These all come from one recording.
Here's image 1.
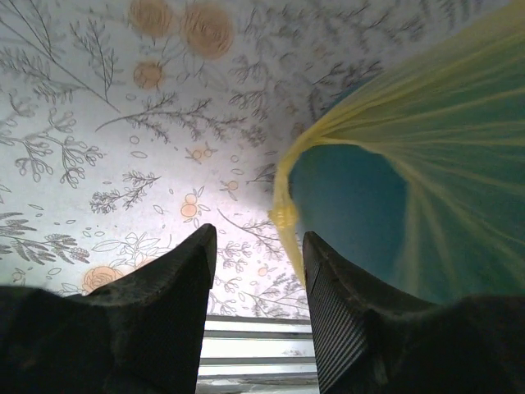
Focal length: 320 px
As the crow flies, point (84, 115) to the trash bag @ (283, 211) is 0.156 m.
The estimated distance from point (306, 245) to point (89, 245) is 0.179 m.
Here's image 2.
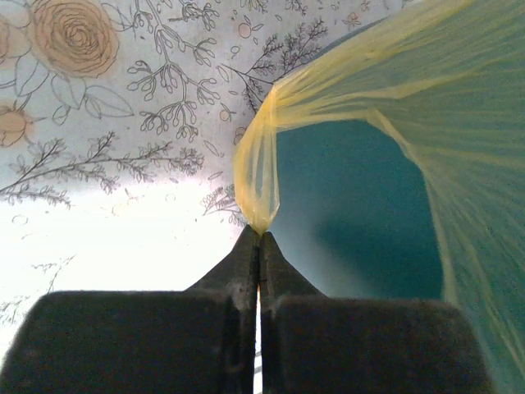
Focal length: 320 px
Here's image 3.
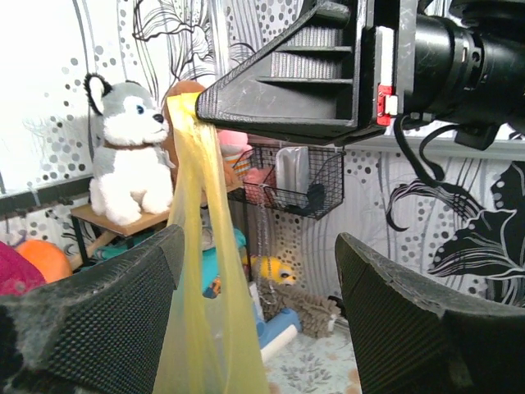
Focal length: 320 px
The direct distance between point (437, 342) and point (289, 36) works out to 0.147 m.
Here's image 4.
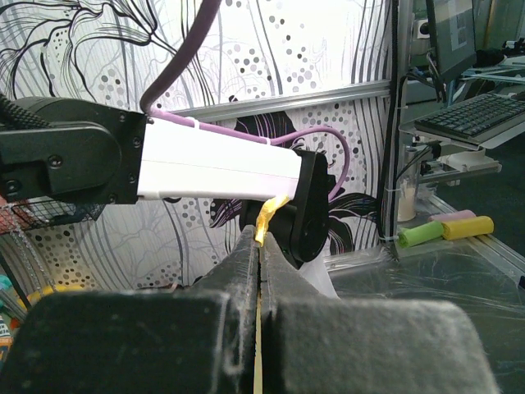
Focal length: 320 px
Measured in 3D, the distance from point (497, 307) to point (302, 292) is 0.787 m.
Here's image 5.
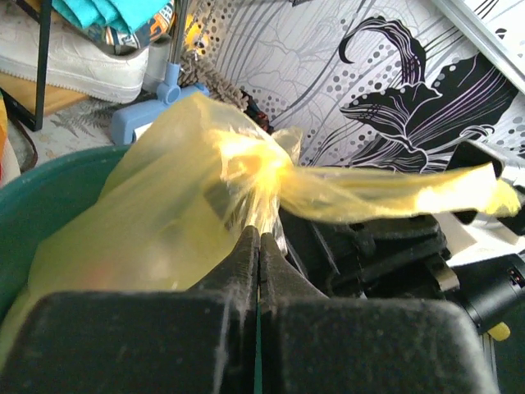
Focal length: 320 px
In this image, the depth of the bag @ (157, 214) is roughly 0.166 m.
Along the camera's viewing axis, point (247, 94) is 0.811 m out.
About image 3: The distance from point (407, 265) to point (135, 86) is 0.679 m.
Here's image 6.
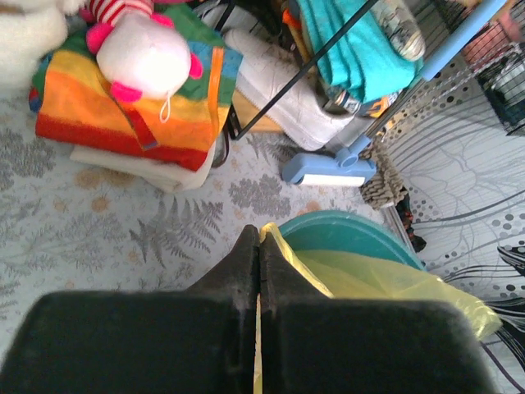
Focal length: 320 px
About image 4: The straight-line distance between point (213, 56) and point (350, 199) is 0.481 m.
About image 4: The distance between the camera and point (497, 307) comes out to 0.665 m.
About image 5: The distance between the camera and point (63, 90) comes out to 0.526 m.
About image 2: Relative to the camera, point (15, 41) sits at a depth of 0.149 m.
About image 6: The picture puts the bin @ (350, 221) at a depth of 0.268 m.
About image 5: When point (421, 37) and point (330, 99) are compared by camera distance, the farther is point (330, 99).
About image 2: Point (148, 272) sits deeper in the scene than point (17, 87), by 0.055 m.
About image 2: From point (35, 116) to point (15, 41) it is 0.034 m.
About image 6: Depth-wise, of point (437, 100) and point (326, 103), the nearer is point (326, 103).
